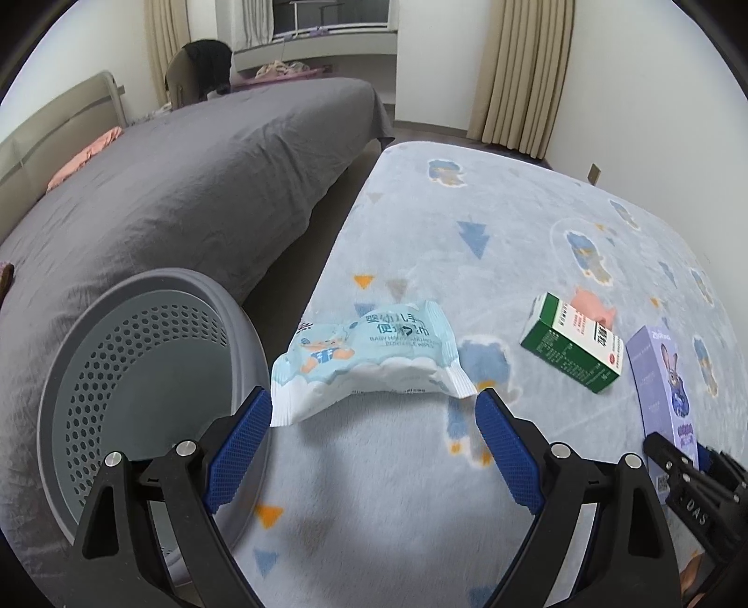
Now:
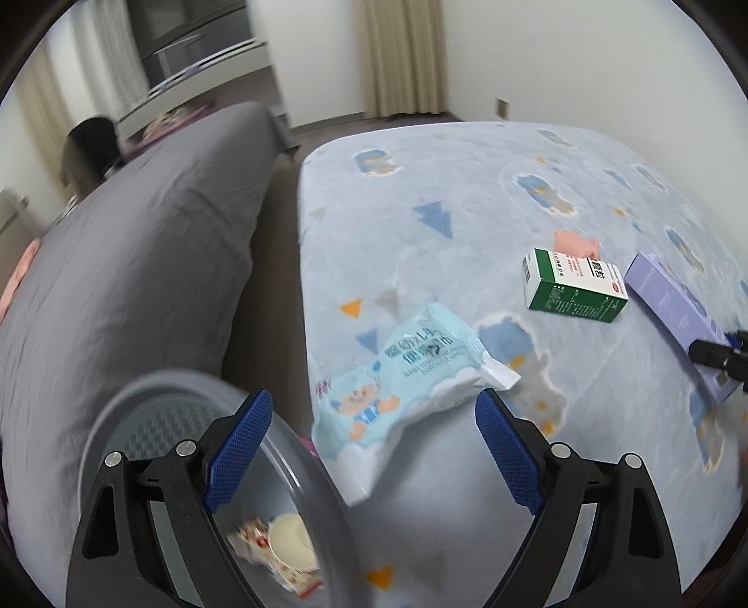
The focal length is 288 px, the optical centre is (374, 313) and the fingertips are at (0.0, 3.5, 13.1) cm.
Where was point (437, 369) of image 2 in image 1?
[400, 347]
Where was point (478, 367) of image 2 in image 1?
[441, 366]
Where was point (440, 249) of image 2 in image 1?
[464, 263]
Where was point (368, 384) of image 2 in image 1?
[340, 337]
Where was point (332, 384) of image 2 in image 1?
[312, 327]
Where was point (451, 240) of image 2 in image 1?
[478, 260]
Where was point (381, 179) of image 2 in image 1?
[443, 188]
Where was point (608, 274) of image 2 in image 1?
[610, 345]
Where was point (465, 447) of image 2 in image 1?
[401, 435]
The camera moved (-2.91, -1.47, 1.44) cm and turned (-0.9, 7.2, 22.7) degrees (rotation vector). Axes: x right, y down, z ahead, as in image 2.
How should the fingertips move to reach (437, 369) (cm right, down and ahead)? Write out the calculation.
Match in image 1: (400, 347)
Lens distortion: small
Corrected for the turn = (400, 347) rotated by (0.9, -7.2, -22.7) degrees = (375, 337)
Disparity in x = 375 - 437 = -62 px
Pixels from centre = 375 - 374 = 1 px
Depth = (focal length * move right - pixels from centre * move ahead) / disparity = (288 * (-2.91) - 1 * 1.44) / (-62) = (-838.08 - 1.44) / (-62) = -839.52 / (-62) = 13.5 cm
Right of the camera = (x - centre x) * depth / focal length = (437 - 374) * 13.5 / 288 = 3.0 cm
Down from the camera = (y - centre y) * depth / focal length = (369 - 313) * 13.5 / 288 = 2.6 cm
Offset = (right, down, depth) - fingertips = (3.0, 2.6, 13.5) - (0.0, 3.5, 13.1) = (3.0, -0.9, 0.4) cm
Between the fingers? maybe
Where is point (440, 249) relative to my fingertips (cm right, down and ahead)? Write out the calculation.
Match in image 1: (464, 263)
Lens distortion: small
Corrected for the turn = (464, 263) rotated by (0.9, -7.2, -22.7) degrees = (401, 237)
Disparity in x = 401 - 440 = -39 px
Pixels from centre = 401 - 374 = 27 px
Depth = (focal length * move right - pixels from centre * move ahead) / disparity = (288 * (-2.91) - 27 * 1.44) / (-39) = (-838.08 - 38.88) / (-39) = -876.96 / (-39) = 22.5 cm
Right of the camera ≈ 5.4 cm
Down from the camera ≈ -5.1 cm
Offset = (right, down, depth) - fingertips = (5.4, -5.1, 22.5) - (0.0, 3.5, 13.1) = (5.4, -8.6, 9.4) cm
Between the fingers? no
